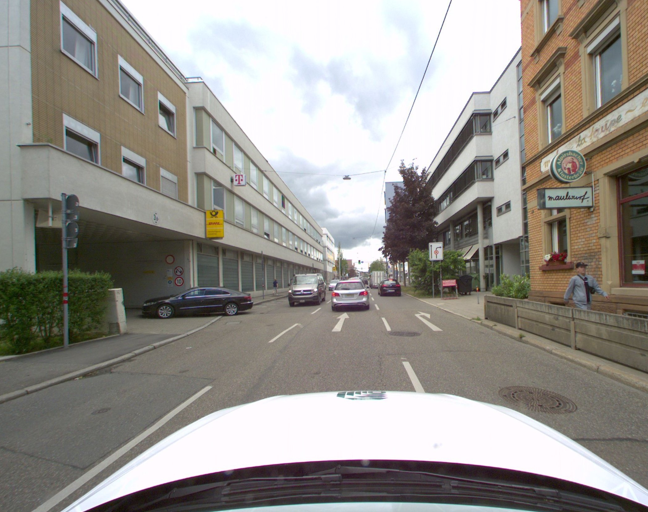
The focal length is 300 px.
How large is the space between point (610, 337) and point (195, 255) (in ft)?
64.2

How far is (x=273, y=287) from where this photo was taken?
31.9 metres

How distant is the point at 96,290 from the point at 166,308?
5097mm

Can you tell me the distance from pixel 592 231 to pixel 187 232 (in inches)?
678

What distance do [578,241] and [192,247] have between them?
61.5 ft

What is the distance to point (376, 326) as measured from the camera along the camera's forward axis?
29.5 ft

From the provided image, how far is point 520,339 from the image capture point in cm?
656

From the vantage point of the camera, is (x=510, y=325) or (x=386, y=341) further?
(x=510, y=325)

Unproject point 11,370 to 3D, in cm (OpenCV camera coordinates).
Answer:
(-574, 213, 617)

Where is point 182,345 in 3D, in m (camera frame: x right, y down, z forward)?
(-3.67, 2.35, 8.28)

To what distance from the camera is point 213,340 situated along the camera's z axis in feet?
27.8

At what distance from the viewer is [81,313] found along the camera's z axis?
876cm

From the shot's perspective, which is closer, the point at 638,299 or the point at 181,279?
the point at 638,299

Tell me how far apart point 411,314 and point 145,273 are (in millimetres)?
15820

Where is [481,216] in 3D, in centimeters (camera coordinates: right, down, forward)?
(1243, -309, 2254)

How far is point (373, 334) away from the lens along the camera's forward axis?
25.3ft

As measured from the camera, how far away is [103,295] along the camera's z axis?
9197mm

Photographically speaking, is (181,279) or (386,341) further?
(181,279)

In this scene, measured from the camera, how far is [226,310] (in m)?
14.8

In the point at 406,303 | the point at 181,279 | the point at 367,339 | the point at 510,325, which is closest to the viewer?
the point at 367,339

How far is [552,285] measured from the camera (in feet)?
27.5

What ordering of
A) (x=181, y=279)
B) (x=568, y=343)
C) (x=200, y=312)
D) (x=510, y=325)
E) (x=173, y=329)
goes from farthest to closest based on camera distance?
(x=181, y=279)
(x=200, y=312)
(x=173, y=329)
(x=510, y=325)
(x=568, y=343)

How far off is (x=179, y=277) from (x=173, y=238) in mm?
2230
